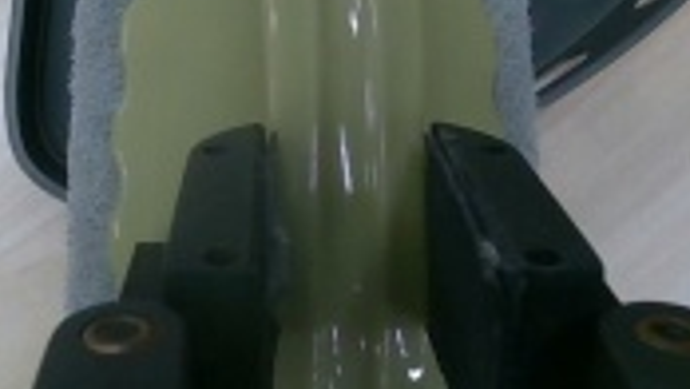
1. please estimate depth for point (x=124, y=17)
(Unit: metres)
0.122 m
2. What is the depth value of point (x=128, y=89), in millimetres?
121 mm
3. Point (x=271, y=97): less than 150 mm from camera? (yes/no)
yes
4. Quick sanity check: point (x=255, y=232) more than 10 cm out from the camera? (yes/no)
no
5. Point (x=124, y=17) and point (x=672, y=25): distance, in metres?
0.201 m
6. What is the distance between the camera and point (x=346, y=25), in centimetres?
10.5 cm
